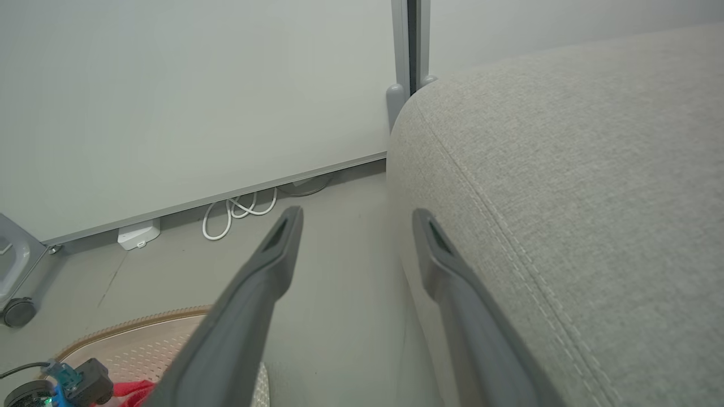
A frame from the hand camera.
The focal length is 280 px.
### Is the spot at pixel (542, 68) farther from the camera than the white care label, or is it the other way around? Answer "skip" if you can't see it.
skip

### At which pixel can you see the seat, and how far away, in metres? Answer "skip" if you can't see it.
(565, 198), 0.159 meters

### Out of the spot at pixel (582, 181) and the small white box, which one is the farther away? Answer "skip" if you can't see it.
small white box

